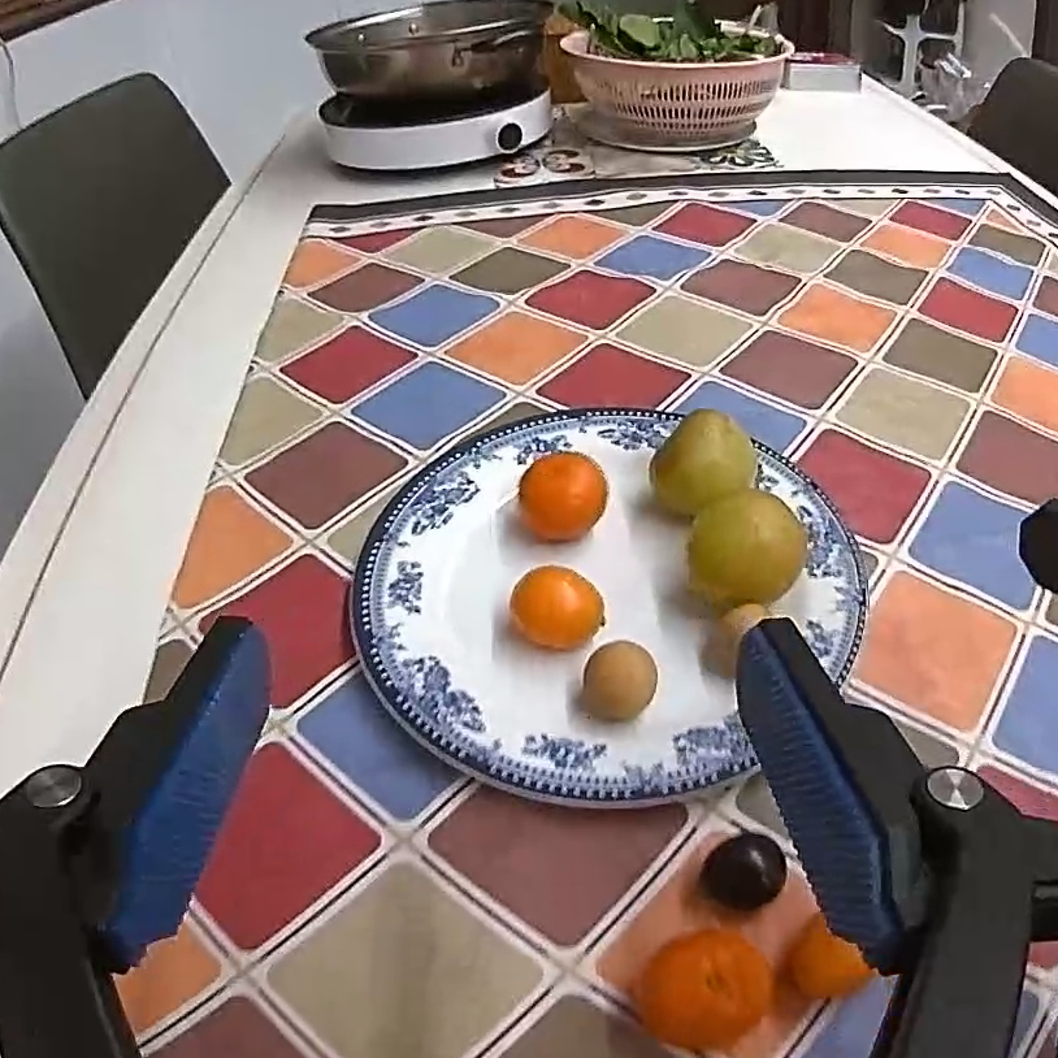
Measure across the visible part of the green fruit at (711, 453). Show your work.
Real size ≈ 4.8 cm
Edges: (652, 484), (747, 436)
Size in pixels = √((747 - 652)² + (484 - 436)²) = 106 px
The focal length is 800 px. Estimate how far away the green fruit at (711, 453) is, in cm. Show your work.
Depth = focal length × real size / size in pixels = 800 × 4.8 / 106 = 36.2 cm
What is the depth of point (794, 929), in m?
0.210
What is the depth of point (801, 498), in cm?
35.4
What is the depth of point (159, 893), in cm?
7.2
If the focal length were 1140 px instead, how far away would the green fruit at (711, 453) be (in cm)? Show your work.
Depth = focal length × real size / size in pixels = 1140 × 4.8 / 106 = 51.6 cm
